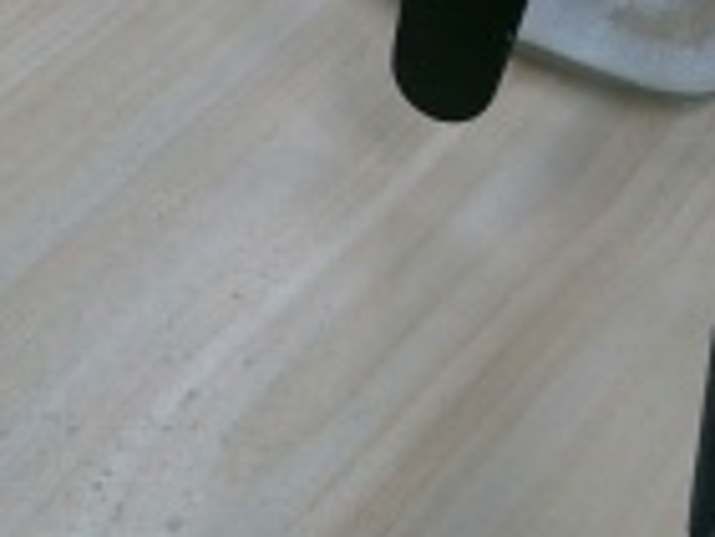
The estimated depth of the point at (499, 32) from the camera is 14.6 cm.
The estimated depth of the point at (124, 534) from the camera is 13.6 cm.
The estimated depth of the point at (387, 17) from the camera is 19.6 cm.
The estimated depth of the point at (595, 124) from the camera is 18.5 cm.
The estimated depth of the point at (550, 48) from the camera is 18.3 cm.
The estimated depth of the point at (408, 448) from the camera is 14.7 cm.
The point at (291, 43) lies at roughly 19.0 cm from the camera.
